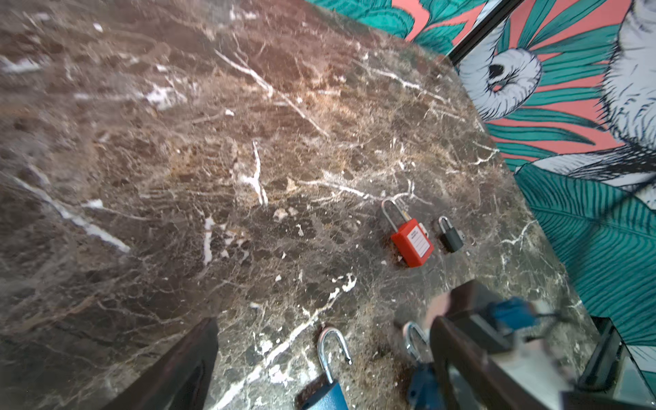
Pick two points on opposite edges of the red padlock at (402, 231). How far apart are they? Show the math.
True span: about 4.3 cm
Opposite edges: (391, 239), (418, 222)
Span in the image = sqrt((418 - 391)^2 + (239 - 222)^2) = 32 px
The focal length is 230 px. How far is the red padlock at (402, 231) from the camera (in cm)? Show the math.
Depth = focal length * true span / span in the image = 230 * 4.3 / 32 = 30.9 cm
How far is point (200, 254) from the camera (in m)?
0.192
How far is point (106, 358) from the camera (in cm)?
14.7
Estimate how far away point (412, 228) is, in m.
0.295
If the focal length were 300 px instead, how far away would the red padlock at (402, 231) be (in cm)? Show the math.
Depth = focal length * true span / span in the image = 300 * 4.3 / 32 = 40.3 cm
